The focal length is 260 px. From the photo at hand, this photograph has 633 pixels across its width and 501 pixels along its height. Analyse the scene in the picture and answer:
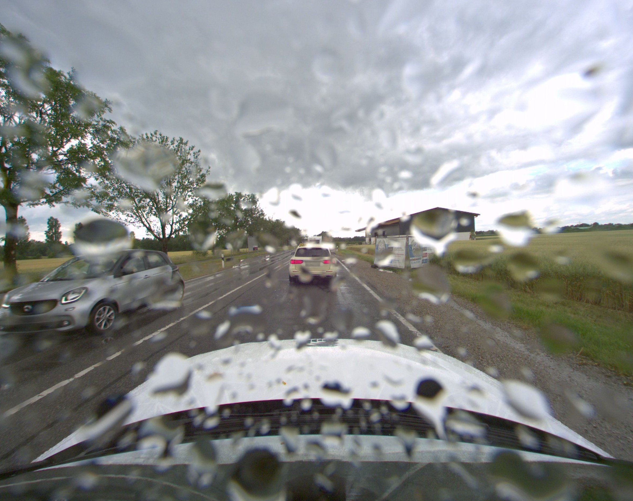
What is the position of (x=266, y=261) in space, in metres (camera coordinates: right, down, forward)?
(-4.49, 0.99, 23.02)

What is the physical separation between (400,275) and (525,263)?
16.4 ft

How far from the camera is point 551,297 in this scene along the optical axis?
23.9 ft

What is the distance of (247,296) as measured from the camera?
752 centimetres

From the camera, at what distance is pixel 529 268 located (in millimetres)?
8277

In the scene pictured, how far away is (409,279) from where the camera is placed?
11475 millimetres

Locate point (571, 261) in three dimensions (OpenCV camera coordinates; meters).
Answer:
(7.65, 0.31, 7.87)

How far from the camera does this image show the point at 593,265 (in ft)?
22.6

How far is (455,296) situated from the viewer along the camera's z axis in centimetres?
744

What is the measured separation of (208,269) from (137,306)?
14.1m

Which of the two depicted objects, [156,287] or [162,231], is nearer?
[156,287]

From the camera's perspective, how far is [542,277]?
785 cm

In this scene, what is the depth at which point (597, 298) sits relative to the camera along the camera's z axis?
6.54 meters

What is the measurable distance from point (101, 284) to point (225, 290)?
3844 millimetres

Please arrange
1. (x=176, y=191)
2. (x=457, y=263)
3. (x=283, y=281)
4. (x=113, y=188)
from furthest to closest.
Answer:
(x=176, y=191), (x=113, y=188), (x=457, y=263), (x=283, y=281)

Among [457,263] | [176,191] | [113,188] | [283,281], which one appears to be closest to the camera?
[283,281]

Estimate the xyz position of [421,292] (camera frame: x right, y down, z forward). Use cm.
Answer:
(329, 130, 816)

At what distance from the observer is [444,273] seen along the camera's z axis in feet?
42.4

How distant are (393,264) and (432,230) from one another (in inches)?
2669

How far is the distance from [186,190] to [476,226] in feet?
253

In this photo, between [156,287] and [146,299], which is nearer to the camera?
[146,299]

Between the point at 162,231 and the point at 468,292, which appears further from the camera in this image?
the point at 162,231

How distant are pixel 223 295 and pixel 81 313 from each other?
334cm
